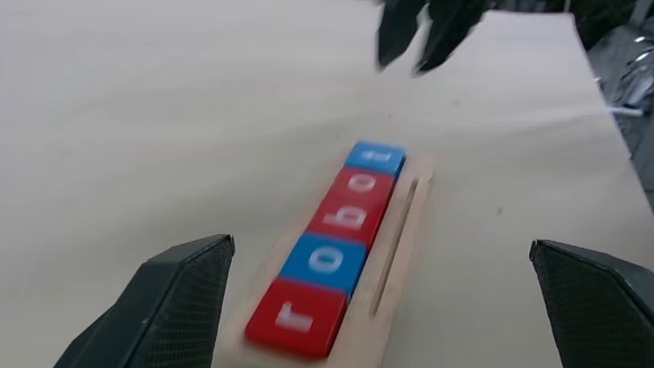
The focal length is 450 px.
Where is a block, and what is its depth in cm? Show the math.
Location: (296, 319)
Endpoints: (256, 307), (338, 329)
Apparent size = √((338 - 256)² + (329 - 307)²) = 85 px
Physical size ≈ 3.4 cm
Depth = focal length · physical size / apparent size = 450 · 3.4 / 85 = 18.0 cm
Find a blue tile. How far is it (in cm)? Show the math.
Location: (368, 155)
Endpoints: (350, 152), (403, 163)
Apparent size = √((403 - 350)² + (163 - 152)²) = 54 px
Physical size ≈ 3.4 cm
Depth = focal length · physical size / apparent size = 450 · 3.4 / 54 = 28.3 cm
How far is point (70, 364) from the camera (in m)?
0.058
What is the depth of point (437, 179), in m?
0.291
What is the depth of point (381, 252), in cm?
21.4
